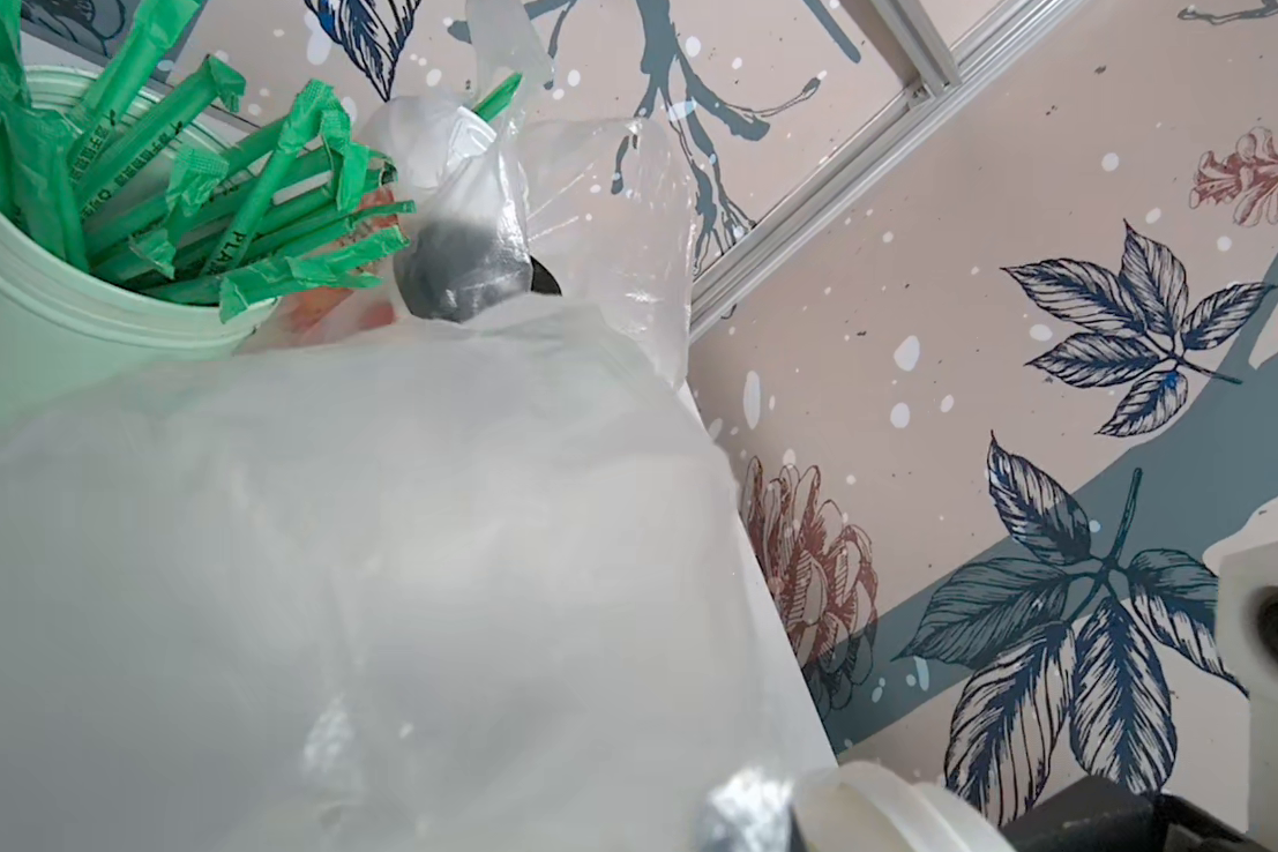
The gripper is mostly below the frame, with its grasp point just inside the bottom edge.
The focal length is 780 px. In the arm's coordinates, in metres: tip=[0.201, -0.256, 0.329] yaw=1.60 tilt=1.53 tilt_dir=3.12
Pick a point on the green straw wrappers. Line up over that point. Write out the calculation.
Green straw wrappers: pixel (202, 195)
Going straight down, the gripper lands at: (742, 832)
Gap right in the image: about -0.123 m
Gap up in the image: about 0.181 m
Image right, in the arm's axes = (cos(yaw), sin(yaw)) = (cos(1.60), sin(1.60)) = (-0.029, 1.000)
Image up, in the arm's axes = (-sin(yaw), cos(yaw)) = (-1.000, -0.029)
Move = gap right * image right + gap up * image up = -0.123 * (-0.029, 1.000) + 0.181 * (-1.000, -0.029) = (-0.177, -0.128) m
New position = tip + move = (0.201, -0.256) + (-0.177, -0.128) = (0.024, -0.384) m
Length of the move = sqrt((-0.177)^2 + (-0.128)^2) = 0.218 m
Lined up before the move (within 0.02 m)? 0.218 >= 0.02, so no
